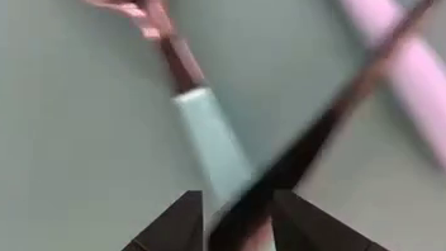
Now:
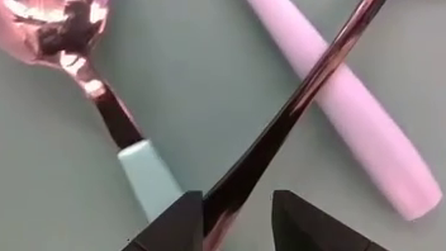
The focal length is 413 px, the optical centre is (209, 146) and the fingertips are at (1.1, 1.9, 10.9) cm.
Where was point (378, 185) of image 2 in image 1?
[428, 143]
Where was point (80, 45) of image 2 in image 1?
out of view
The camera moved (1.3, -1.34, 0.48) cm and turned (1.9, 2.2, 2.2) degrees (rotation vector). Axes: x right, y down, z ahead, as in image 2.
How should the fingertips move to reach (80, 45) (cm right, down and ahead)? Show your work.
In image 1: out of view, so can't triangulate
Depth ≈ 11.4 cm
Right of the camera = (x − centre x) × depth / focal length = (80 − 209) × 11.4 / 413 = -3.6 cm
Down from the camera = (y − centre y) × depth / focal length = (45 − 146) × 11.4 / 413 = -2.8 cm
Offset = (right, down, depth) − fingertips = (-3.6, -2.8, 11.4) − (1.1, 1.9, 10.9) = (-4.7, -4.7, 0.5) cm
Between the fingers? no
